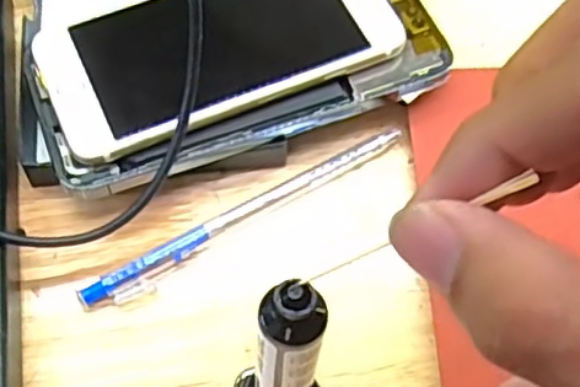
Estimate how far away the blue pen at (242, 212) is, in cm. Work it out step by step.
Edges: (79, 305), (400, 132)
Physical size parallel to the image plane ≈ 14.0 cm
Size in pixels = sqrt((400 - 79)^2 + (305 - 132)^2) = 365 px
Focal length ≈ 750 px
Distance from the camera = focal length * physical size / size in pixels = 750 * 14.0 / 365 = 28.8 cm
